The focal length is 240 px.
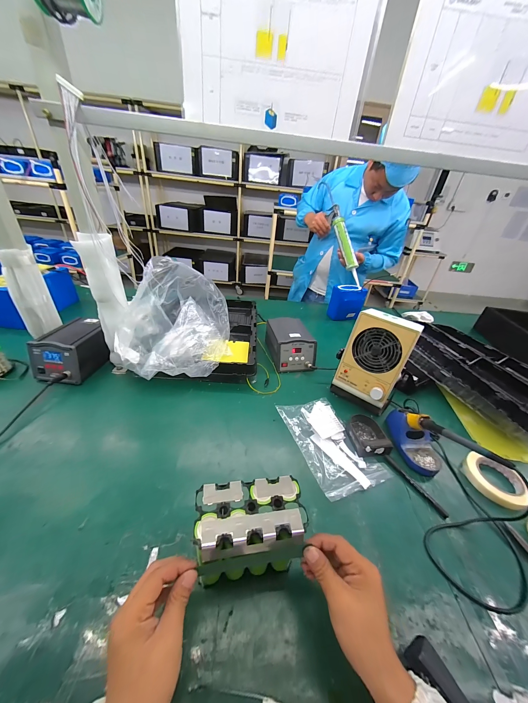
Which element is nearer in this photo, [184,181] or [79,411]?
[79,411]

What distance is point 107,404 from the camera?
0.605 metres

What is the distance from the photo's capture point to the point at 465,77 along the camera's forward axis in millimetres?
392

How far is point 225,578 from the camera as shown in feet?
1.148

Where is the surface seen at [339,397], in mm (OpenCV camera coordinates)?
(214, 130, 697)

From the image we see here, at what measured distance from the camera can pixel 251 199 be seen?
2386 mm

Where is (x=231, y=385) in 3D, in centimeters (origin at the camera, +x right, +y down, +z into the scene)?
(-9.3, 9.6, 70.0)

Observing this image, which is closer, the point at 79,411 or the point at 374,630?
the point at 374,630

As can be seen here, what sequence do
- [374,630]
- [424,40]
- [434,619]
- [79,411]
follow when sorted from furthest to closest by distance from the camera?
[79,411] > [424,40] > [434,619] > [374,630]

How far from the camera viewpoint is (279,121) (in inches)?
16.96

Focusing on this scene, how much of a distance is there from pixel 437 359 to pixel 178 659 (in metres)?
0.840

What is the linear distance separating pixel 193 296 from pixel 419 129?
64.7 centimetres

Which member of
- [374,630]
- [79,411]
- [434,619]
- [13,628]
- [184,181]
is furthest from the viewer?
[184,181]

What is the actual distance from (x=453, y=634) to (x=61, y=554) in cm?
55.2

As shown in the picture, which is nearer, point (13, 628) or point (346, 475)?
point (13, 628)

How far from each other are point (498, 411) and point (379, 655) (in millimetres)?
617

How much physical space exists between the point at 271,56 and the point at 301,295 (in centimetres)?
104.2

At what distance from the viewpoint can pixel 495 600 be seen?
0.358 meters

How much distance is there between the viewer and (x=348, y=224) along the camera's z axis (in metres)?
1.114

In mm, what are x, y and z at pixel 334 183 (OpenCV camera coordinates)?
(317, -759, 1105)

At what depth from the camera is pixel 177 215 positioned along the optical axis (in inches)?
94.79

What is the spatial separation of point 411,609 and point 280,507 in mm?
252

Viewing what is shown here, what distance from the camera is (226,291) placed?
280.2 centimetres
